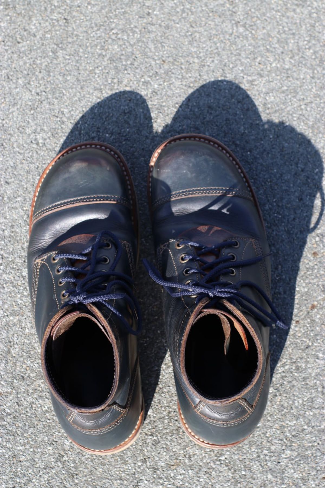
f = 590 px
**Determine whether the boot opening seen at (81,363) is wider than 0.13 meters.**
Nope.

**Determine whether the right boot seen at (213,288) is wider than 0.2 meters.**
Nope.

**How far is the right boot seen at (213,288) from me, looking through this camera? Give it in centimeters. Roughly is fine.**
50 centimeters.

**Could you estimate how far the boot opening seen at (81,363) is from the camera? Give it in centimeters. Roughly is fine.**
54 centimeters.

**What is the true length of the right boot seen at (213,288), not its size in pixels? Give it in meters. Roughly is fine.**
0.28 meters.

